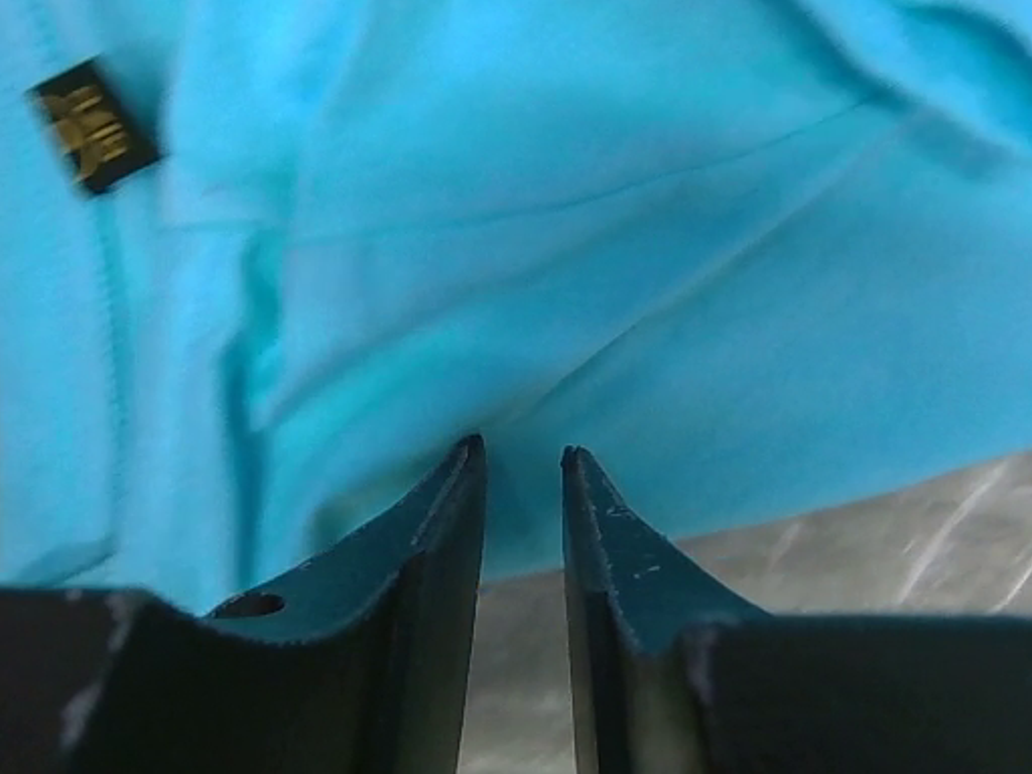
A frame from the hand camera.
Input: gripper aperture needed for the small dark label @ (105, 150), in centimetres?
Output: 1.1 cm
